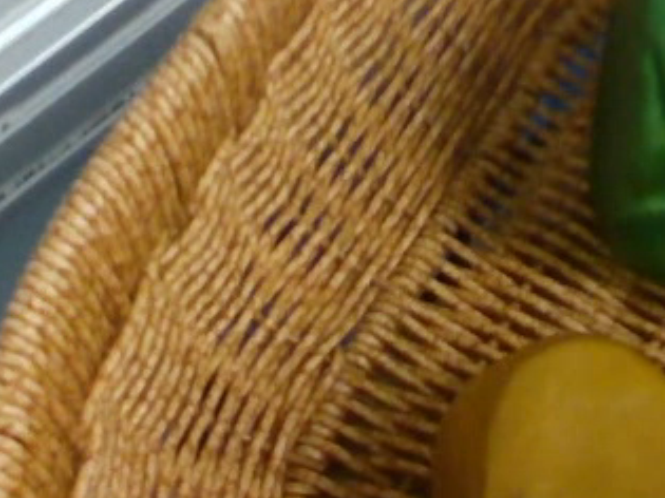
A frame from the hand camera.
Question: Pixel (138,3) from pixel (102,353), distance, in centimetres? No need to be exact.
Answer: 18 centimeters

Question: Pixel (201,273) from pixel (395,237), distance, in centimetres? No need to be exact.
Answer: 6 centimeters

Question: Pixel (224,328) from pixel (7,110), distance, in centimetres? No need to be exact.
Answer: 15 centimeters

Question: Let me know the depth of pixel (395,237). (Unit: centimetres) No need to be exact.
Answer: 29 centimeters

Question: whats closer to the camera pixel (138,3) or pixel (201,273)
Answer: pixel (201,273)

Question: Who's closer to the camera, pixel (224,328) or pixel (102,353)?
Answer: pixel (102,353)

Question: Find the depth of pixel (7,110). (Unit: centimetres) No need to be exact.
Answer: 38 centimeters

